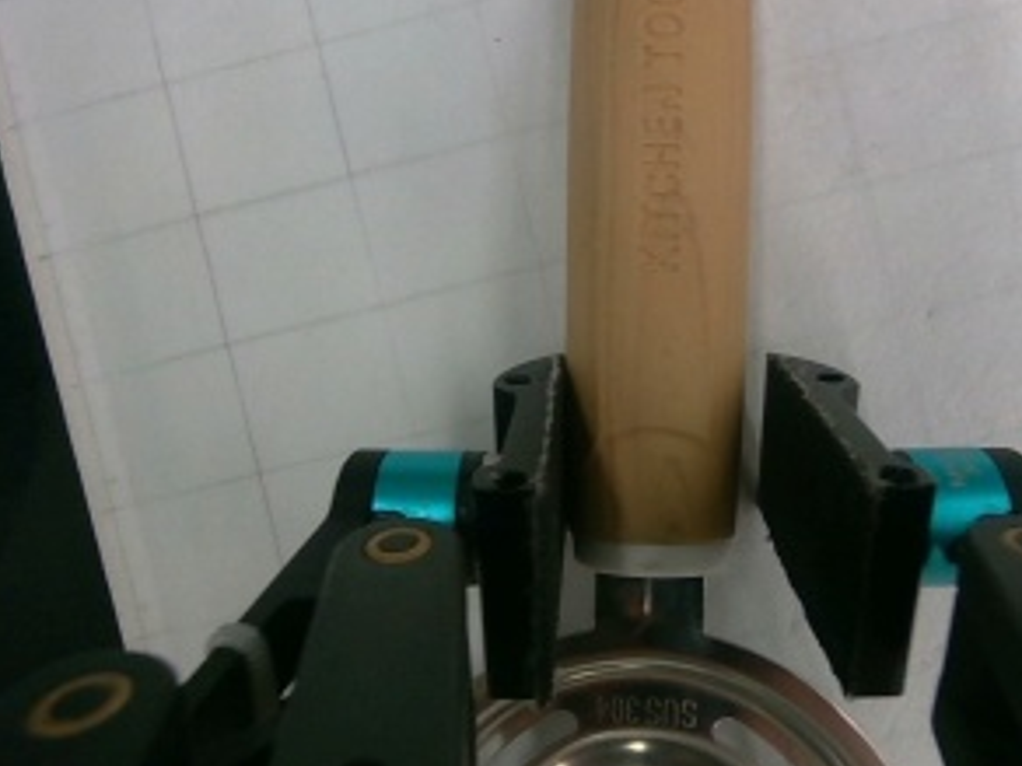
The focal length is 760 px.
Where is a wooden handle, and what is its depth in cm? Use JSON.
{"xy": [659, 197], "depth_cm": 8.6}
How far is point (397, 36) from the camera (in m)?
0.11
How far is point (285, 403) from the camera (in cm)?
11.2
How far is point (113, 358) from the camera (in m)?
0.11
